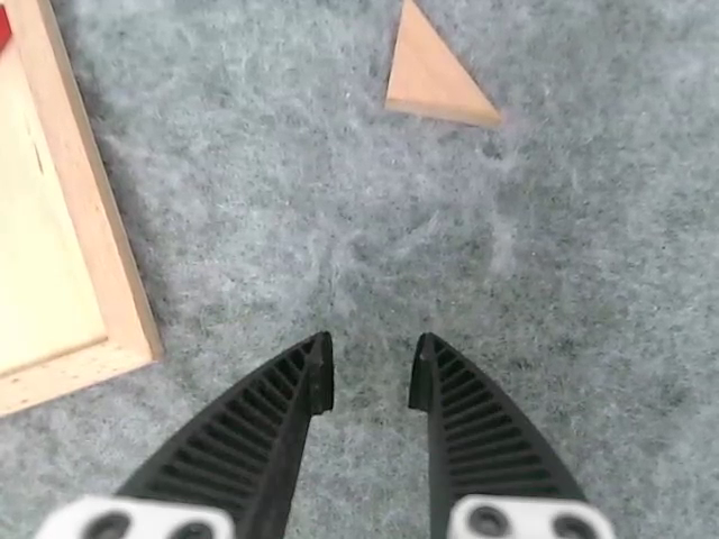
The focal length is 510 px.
> Work out how far pixel (403, 34) is from the camera's viewpoint. No need to be exact. Say it as you would aloud.
Fifteen centimetres.
> Tell me how far into the scene the tan triangle at (433, 79) sits, measured from the camera. No need to be exact. Say it as you would aloud.
Fifteen centimetres.
> what depth is pixel (391, 348) at
No need to be exact. Say it as you would aloud.
Fifteen centimetres.
> For this image, determine the depth of pixel (584, 236). No need to be exact. Say it as you would aloud.
Sixteen centimetres.
